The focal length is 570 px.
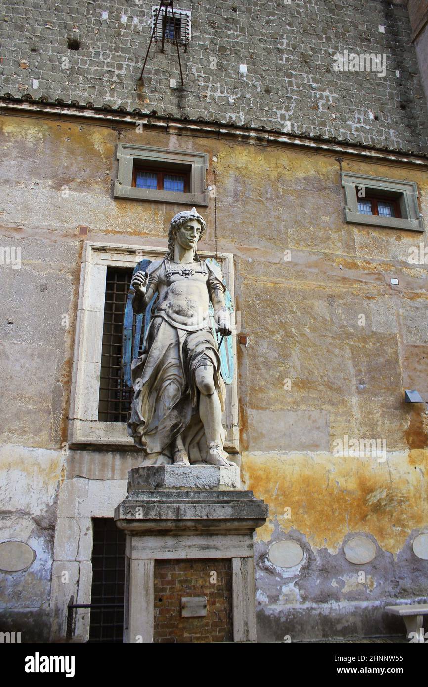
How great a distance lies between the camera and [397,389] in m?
9.18

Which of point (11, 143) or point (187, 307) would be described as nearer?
point (187, 307)

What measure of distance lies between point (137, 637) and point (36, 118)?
27.1ft

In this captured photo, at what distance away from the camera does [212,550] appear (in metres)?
4.31

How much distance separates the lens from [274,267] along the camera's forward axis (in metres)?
9.43

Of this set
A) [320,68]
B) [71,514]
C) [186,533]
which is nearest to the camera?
[186,533]

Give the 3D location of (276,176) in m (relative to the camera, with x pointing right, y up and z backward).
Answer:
(1.11, 2.95, -10.03)

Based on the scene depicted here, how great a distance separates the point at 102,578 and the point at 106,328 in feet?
11.7

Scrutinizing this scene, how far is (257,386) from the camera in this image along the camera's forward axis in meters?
8.70

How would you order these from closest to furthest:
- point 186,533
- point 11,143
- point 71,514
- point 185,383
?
point 186,533
point 185,383
point 71,514
point 11,143

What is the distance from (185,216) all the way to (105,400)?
11.8 ft

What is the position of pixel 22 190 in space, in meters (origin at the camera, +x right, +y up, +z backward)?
(-3.01, 2.41, -8.93)

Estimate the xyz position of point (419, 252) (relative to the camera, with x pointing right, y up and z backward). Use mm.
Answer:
(3698, 1638, -10195)

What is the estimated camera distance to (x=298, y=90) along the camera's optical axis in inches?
432

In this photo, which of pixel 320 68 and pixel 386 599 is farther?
pixel 320 68

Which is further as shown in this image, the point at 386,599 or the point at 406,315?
the point at 406,315

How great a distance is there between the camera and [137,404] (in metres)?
5.10

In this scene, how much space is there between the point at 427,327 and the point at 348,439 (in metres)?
2.56

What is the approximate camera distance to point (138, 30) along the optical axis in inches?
422

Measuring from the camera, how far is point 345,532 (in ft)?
26.8

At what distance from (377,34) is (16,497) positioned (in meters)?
11.5

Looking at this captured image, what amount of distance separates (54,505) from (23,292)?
311 cm

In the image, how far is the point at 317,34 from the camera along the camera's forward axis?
11711 mm
